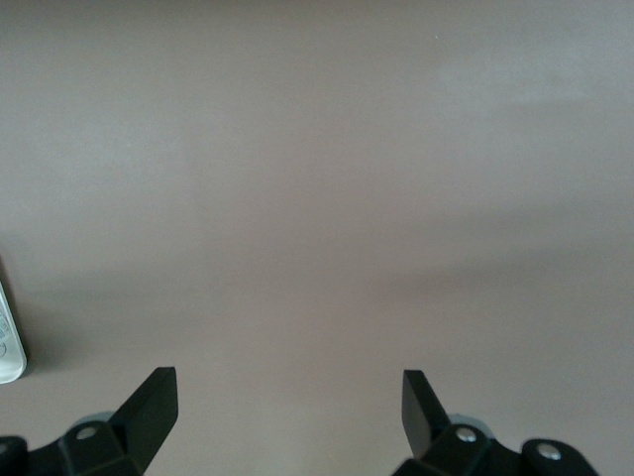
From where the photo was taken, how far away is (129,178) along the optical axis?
52.9 cm

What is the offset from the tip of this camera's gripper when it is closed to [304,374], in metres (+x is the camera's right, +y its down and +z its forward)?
(-0.012, 0.149, 0.429)

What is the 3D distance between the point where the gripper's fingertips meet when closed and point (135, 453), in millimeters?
66

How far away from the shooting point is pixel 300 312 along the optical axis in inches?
22.56

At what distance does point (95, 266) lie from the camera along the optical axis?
55.3 centimetres

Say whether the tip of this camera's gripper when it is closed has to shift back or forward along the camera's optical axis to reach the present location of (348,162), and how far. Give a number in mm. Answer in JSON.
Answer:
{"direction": "forward", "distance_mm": 367}

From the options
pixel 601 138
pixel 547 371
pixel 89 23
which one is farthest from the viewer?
pixel 547 371

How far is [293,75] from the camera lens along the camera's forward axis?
1.664 feet

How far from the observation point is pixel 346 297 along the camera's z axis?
0.570 m

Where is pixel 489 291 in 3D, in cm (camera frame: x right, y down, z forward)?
(25.6, 7.7, 57.3)

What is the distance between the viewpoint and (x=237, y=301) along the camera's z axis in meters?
0.568

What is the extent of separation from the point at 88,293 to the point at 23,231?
0.405ft

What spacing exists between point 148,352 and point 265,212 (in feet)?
0.927

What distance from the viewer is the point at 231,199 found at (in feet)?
1.764

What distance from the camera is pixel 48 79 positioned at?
1.645 feet

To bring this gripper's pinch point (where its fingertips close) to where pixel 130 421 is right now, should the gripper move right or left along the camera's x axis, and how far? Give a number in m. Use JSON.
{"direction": "left", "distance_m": 0.045}

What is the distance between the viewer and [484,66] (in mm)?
509

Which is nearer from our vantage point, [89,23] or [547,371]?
[89,23]

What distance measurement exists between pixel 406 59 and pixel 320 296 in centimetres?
34.8

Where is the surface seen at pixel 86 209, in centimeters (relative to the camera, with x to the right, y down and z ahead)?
(-32.8, -4.2, 53.6)

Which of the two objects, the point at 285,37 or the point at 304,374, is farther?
the point at 304,374

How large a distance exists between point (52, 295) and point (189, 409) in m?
0.267

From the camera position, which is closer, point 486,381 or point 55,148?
point 55,148

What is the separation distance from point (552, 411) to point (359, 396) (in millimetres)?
317

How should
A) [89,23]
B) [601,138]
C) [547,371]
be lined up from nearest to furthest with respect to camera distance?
[89,23], [601,138], [547,371]

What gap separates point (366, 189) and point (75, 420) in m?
0.578

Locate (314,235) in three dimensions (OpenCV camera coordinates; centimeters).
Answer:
(-0.7, -0.6, 55.0)
